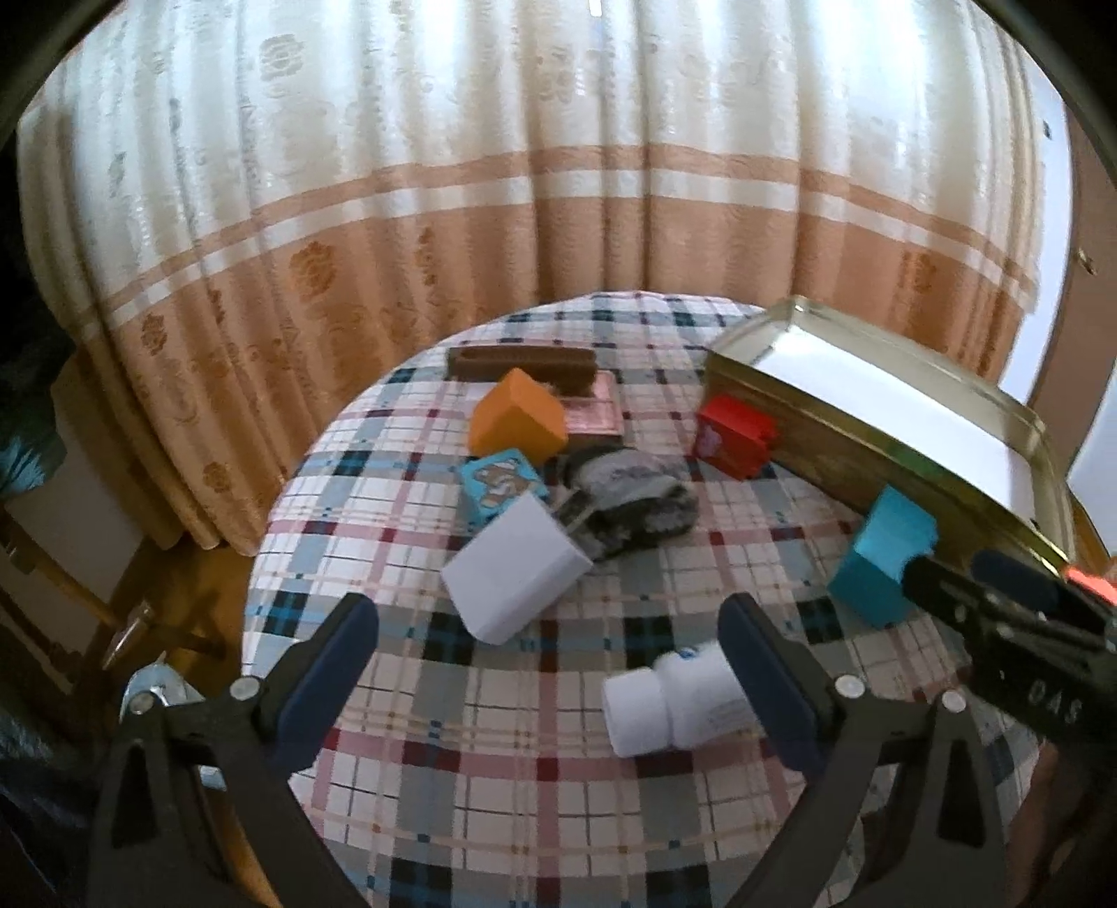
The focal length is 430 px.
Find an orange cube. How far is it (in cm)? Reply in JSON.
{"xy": [521, 414], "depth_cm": 21.0}
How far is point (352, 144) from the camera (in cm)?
40.3
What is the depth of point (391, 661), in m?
0.154
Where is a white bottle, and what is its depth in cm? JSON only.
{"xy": [684, 701], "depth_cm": 11.5}
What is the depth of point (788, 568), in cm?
18.3
